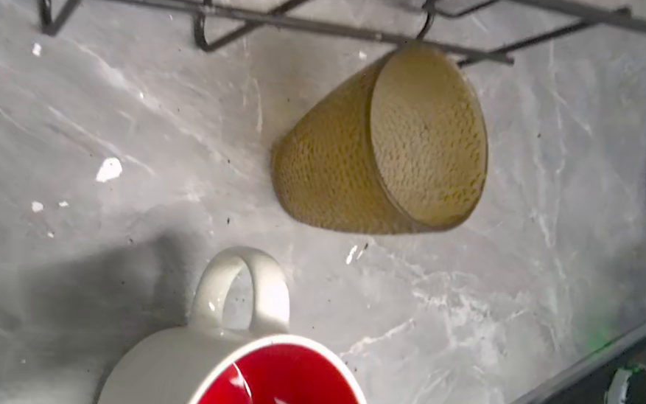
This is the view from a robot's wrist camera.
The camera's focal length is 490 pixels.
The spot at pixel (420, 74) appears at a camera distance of 0.244 m.
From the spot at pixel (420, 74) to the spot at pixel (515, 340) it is 0.225 m.
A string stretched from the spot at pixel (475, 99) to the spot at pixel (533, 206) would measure 0.201 m.
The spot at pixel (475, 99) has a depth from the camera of 0.248 m.
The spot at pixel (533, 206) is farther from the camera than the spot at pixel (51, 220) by 0.236 m.
